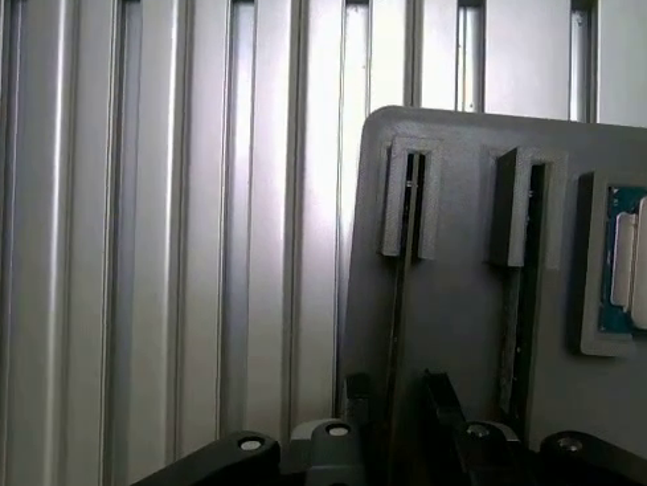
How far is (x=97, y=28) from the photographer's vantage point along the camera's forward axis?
0.19 m

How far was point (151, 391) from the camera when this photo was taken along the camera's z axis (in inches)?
7.24

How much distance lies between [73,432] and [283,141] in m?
0.12

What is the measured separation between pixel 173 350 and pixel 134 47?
0.357 ft

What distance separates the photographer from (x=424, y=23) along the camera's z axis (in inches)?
7.05

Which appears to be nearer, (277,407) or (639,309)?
(639,309)

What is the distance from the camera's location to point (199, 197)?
0.605ft

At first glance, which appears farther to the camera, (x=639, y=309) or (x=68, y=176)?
(x=68, y=176)

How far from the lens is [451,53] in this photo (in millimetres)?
178

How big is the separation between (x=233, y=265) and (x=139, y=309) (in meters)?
0.04

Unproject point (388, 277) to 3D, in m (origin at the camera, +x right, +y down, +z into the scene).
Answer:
(0.022, 0.011, 0.173)

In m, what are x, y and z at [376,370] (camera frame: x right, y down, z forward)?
(0.018, 0.042, 0.173)

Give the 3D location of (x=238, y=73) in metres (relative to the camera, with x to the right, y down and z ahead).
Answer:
(-0.030, -0.060, 0.186)

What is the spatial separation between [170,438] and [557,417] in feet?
0.43

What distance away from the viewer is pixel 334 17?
0.595 ft

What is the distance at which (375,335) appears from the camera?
0.569 feet

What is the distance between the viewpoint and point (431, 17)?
179 millimetres

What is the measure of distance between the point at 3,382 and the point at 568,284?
0.20m

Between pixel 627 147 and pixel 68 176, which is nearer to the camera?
pixel 627 147

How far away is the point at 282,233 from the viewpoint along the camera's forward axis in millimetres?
182

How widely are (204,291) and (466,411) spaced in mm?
97
